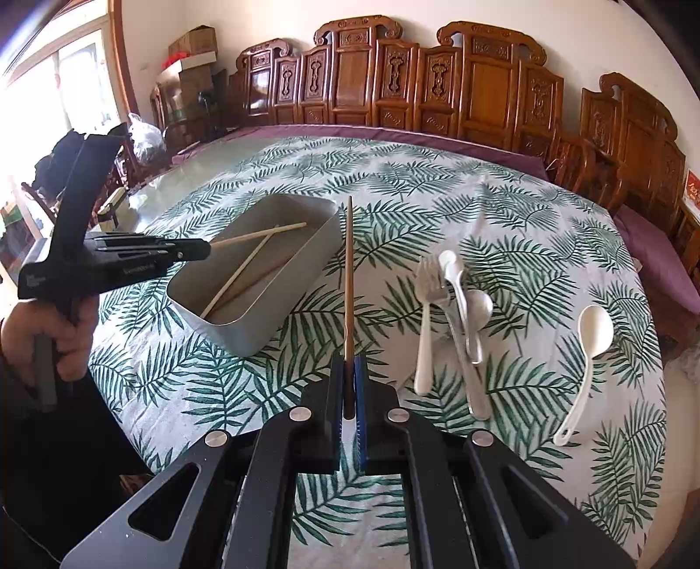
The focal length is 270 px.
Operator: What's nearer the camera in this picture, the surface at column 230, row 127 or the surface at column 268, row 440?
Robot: the surface at column 268, row 440
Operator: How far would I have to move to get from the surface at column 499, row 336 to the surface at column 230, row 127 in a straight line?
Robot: ~85.3 inches
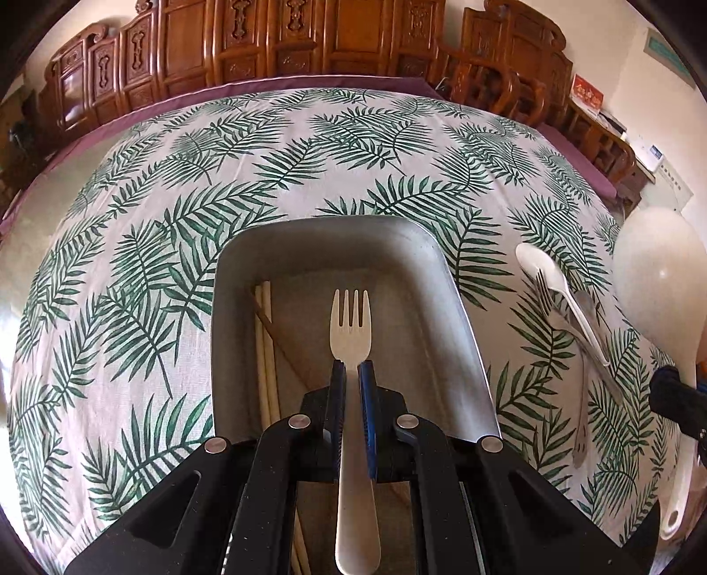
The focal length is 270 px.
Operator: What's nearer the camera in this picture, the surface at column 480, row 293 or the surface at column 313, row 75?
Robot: the surface at column 480, row 293
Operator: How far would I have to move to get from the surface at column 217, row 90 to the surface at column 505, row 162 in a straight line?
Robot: ~38.9 inches
